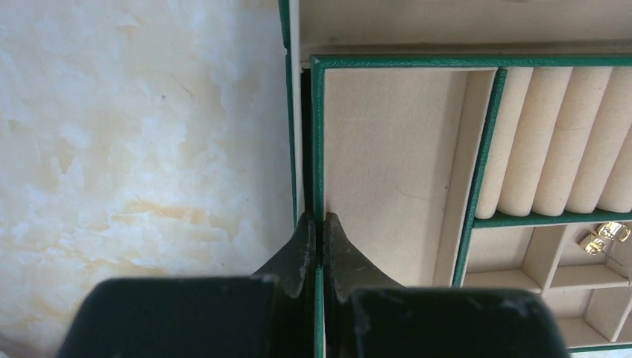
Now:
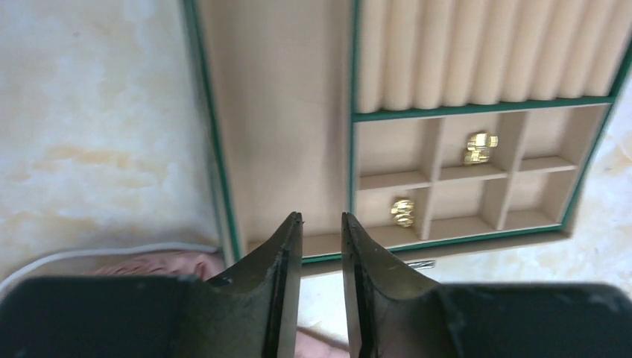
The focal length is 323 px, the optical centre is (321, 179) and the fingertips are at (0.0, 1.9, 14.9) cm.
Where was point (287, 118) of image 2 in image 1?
[388, 209]
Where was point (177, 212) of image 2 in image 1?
[245, 266]
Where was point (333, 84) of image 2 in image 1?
[444, 179]
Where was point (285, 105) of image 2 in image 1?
[388, 197]
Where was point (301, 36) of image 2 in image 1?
[416, 132]
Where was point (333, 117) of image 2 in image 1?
[440, 216]
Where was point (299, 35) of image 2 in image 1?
[414, 131]
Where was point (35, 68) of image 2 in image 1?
[122, 128]
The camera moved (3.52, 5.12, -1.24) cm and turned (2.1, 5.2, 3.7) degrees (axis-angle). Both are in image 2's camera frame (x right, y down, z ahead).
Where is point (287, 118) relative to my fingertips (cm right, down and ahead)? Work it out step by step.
Match in image 1: (388, 209)
Lens distortion: small
Without the rotation = (388, 209) rotated by (-2.1, -5.2, -3.7) degrees = (360, 217)
Parallax in y = 217 − 118 = 99 px
Pixels from centre = 217 − 179 = 38 px
Depth = (focal length × move down − pixels from centre × move ahead) ÷ parallax = (323 × 5.12 − 38 × (-1.24)) ÷ 99 = (1653.76 − (-47.12)) ÷ 99 = 1700.88 ÷ 99 = 17.2 cm
Right of the camera = (x − centre x) × depth ÷ focal length = (287 − 321) × 17.2 ÷ 323 = -1.8 cm
Down from the camera = (y − centre y) × depth ÷ focal length = (118 − 179) × 17.2 ÷ 323 = -3.2 cm
From the fingertips = (right, down, depth) − fingertips = (-1.8, -3.2, 17.2) − (0.0, 1.9, 14.9) = (-1.8, -5.1, 2.3) cm
If I closed now, would that point be between the fingertips? no
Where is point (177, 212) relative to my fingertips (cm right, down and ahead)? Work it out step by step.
Match in image 1: (245, 266)
Lens distortion: small
Without the rotation = (245, 266) rotated by (-2.1, -5.2, -3.7) degrees = (219, 287)
Parallax in y = 287 − 212 = 75 px
Pixels from centre = 287 − 179 = 108 px
Depth = (focal length × move down − pixels from centre × move ahead) ÷ parallax = (323 × 5.12 − 108 × (-1.24)) ÷ 75 = (1653.76 − (-133.92)) ÷ 75 = 1787.68 ÷ 75 = 23.8 cm
Right of the camera = (x − centre x) × depth ÷ focal length = (177 − 321) × 23.8 ÷ 323 = -10.6 cm
Down from the camera = (y − centre y) × depth ÷ focal length = (212 − 179) × 23.8 ÷ 323 = 2.4 cm
From the fingertips = (right, down, depth) − fingertips = (-10.6, 2.4, 23.8) − (0.0, 1.9, 14.9) = (-10.6, 0.5, 8.9) cm
If I closed now, would that point be between the fingertips? no
